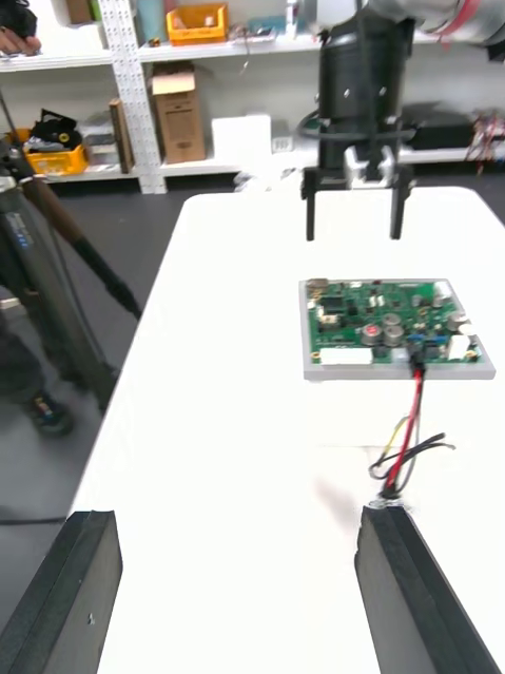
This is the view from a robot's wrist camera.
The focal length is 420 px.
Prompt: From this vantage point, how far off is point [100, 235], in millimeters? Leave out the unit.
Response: 2241

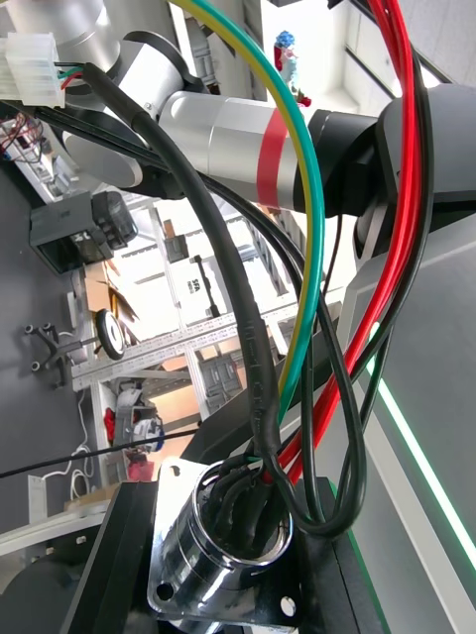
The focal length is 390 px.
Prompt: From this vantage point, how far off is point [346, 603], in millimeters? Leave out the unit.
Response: 78

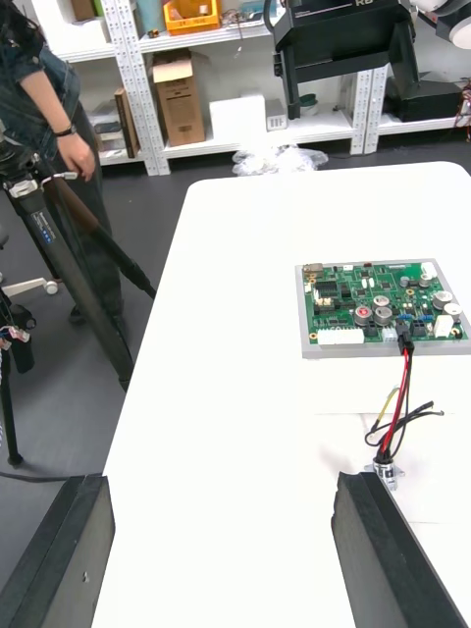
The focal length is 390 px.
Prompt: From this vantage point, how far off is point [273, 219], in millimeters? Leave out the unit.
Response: 958

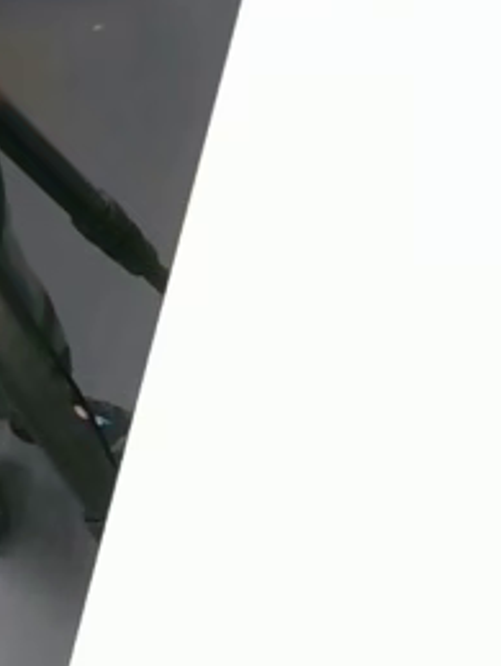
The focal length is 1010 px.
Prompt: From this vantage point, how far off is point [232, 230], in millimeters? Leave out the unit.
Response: 825

